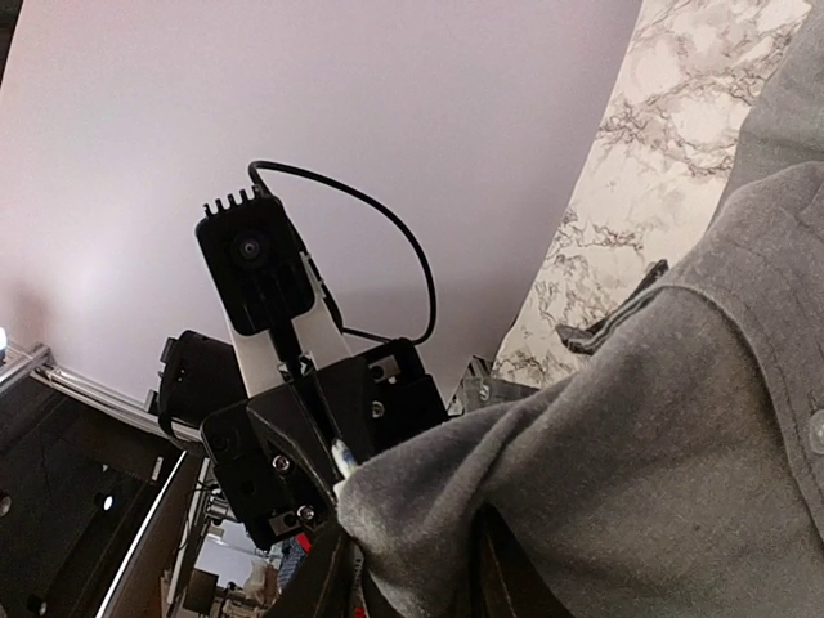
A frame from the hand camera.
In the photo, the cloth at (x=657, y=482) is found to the right of the gripper.
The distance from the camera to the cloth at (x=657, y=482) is 8.7 centimeters.
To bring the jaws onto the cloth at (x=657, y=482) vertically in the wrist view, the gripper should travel 1.2 centimeters up.
